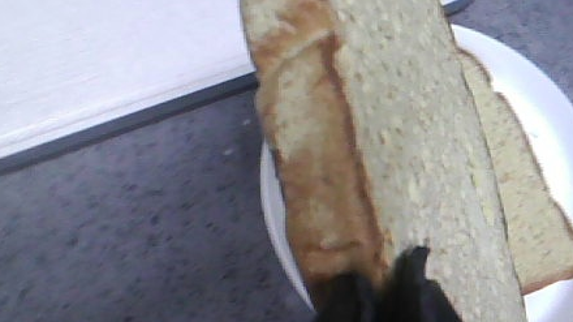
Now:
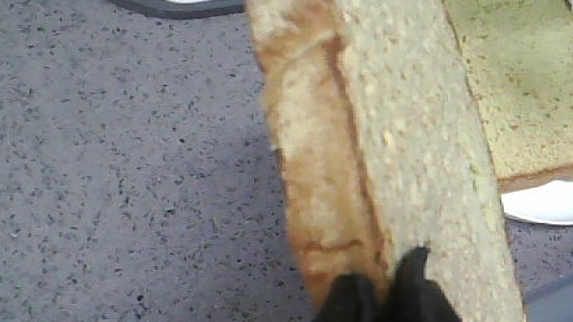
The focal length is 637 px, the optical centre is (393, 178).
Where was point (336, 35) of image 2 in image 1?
moved
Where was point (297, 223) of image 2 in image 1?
moved
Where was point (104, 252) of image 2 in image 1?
out of view
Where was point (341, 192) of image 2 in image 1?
moved
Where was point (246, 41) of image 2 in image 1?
[89, 196]
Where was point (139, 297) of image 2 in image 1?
out of view
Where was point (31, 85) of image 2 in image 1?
out of view
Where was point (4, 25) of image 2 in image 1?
out of view
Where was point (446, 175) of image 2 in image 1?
moved
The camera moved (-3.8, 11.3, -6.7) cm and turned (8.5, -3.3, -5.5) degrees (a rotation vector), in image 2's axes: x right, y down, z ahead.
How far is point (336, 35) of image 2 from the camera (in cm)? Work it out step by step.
Match in image 1: it moved, so can't triangulate
Depth ~ 11.3 cm
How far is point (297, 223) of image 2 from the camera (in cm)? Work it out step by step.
Match in image 1: it moved, so can't triangulate
Depth ~ 11.4 cm
